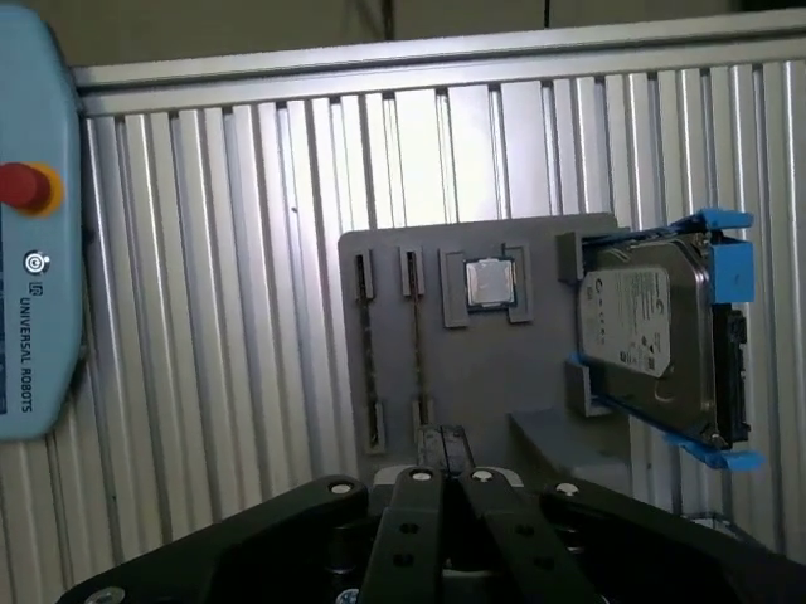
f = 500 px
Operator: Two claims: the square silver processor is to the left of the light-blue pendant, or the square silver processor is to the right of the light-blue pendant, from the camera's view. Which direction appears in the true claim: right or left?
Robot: right
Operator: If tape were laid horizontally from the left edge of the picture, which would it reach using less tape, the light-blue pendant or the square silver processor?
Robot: the light-blue pendant
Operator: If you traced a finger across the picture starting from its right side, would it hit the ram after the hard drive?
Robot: yes
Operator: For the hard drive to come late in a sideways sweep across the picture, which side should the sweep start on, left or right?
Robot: left
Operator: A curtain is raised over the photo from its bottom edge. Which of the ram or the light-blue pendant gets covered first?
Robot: the ram
